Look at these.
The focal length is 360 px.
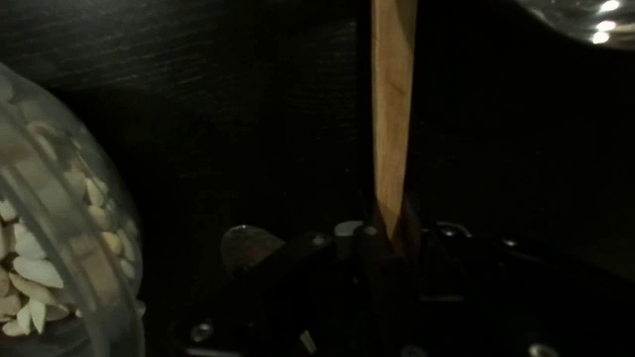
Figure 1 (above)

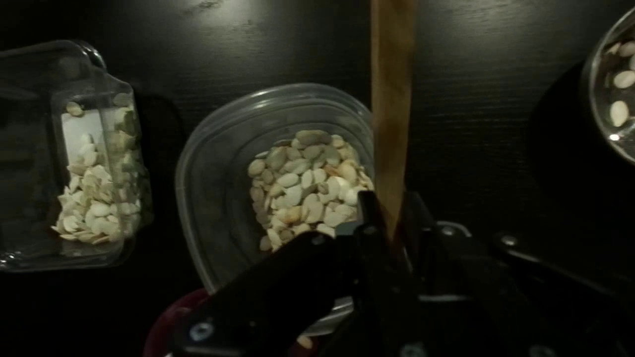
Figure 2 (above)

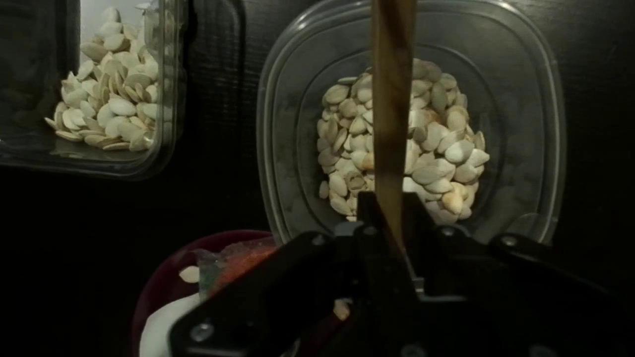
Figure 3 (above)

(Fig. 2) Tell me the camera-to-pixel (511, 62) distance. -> 30.0 centimeters
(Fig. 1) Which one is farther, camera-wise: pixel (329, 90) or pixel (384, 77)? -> pixel (329, 90)
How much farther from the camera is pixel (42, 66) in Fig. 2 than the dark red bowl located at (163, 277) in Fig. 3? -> 5.8 centimeters
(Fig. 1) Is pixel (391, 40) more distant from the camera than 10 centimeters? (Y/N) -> Y
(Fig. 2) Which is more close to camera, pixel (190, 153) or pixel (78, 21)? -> pixel (190, 153)
